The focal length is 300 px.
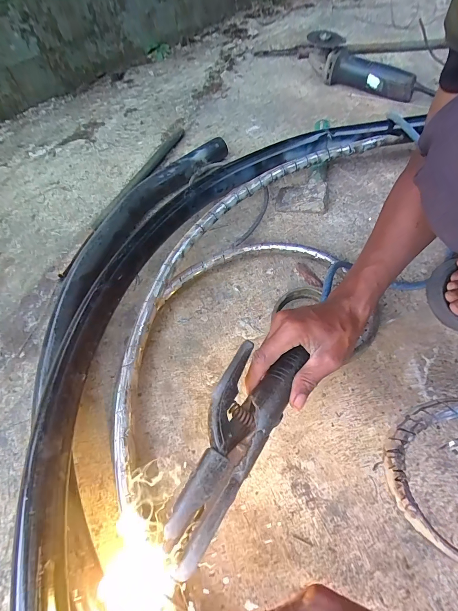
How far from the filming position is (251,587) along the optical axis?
1.054 feet

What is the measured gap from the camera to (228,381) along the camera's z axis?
28.9 cm

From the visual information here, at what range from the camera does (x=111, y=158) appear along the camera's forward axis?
27.84 inches

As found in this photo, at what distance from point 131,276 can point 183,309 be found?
95mm

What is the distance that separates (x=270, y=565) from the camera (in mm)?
331

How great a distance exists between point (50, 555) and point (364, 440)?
0.354m

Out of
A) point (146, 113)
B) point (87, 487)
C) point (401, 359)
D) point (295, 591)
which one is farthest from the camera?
point (146, 113)

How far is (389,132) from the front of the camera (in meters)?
0.574

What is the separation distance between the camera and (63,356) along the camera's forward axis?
0.369 meters

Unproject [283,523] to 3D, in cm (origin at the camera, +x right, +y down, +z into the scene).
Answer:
(6.2, 24.9, 34.8)

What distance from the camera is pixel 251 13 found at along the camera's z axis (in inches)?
44.28

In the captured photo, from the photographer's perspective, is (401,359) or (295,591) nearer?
(295,591)

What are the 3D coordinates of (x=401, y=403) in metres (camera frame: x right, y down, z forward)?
(0.229, 0.130, 0.404)

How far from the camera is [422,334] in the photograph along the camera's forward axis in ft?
1.477

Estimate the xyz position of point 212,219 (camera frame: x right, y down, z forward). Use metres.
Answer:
(-0.026, -0.137, 0.485)

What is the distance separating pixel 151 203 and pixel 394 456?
1.814 ft

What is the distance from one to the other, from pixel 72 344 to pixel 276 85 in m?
0.865

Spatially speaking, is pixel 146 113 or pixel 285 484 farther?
pixel 146 113

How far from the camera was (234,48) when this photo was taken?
0.969 metres

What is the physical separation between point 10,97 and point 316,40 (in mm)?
788

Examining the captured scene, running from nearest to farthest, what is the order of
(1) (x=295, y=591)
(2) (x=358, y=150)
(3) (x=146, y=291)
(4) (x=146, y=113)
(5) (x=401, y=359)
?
(1) (x=295, y=591) < (5) (x=401, y=359) < (3) (x=146, y=291) < (2) (x=358, y=150) < (4) (x=146, y=113)

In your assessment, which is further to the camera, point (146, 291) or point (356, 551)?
point (146, 291)

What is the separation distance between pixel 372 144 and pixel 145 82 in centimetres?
66.7
